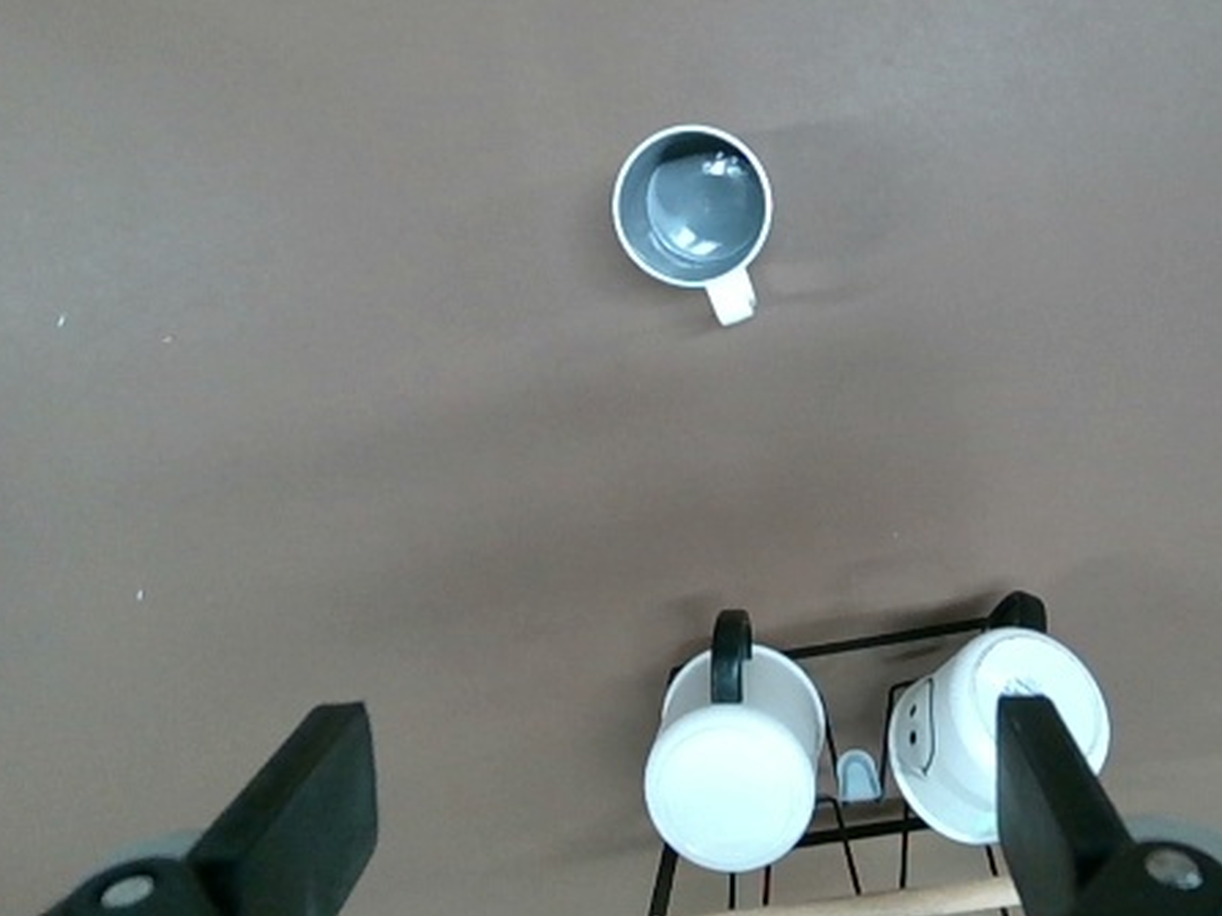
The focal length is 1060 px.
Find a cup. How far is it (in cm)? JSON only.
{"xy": [734, 758], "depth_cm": 52.6}
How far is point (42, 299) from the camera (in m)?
0.67
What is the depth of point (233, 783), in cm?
70.7
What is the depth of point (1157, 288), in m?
0.63
